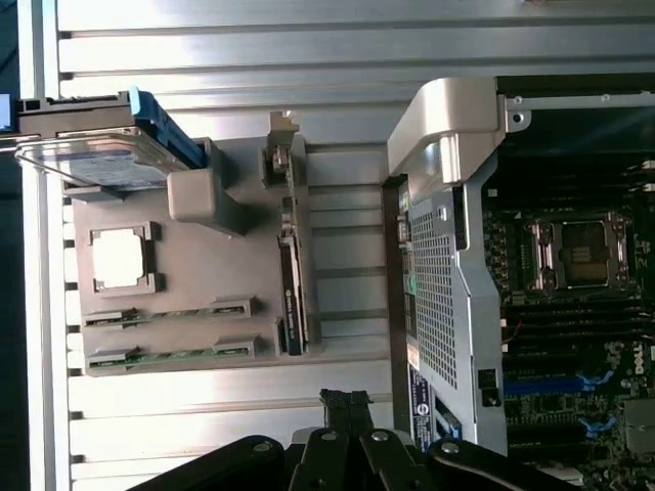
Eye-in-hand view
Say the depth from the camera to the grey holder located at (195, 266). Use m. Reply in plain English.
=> In camera coordinates, the grey holder located at (195, 266) has a depth of 0.367 metres.
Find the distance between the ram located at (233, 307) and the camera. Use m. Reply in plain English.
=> Seen from the camera, the ram located at (233, 307) lies at a depth of 0.352 metres.
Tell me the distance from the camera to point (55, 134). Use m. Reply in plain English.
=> Point (55, 134) sits 0.222 metres from the camera.
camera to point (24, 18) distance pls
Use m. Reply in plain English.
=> The estimated depth of point (24, 18) from the camera is 0.380 metres.
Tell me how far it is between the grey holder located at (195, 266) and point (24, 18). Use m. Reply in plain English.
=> The Euclidean distance from the grey holder located at (195, 266) to point (24, 18) measures 0.290 metres.
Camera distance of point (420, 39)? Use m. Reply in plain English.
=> Looking through the camera, point (420, 39) is about 0.393 metres away.
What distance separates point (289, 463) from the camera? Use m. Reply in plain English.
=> The distance from the camera to point (289, 463) comes out to 0.100 metres.
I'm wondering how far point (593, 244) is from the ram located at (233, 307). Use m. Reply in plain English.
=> Measured point to point, the ram located at (233, 307) and point (593, 244) are 0.333 metres apart.
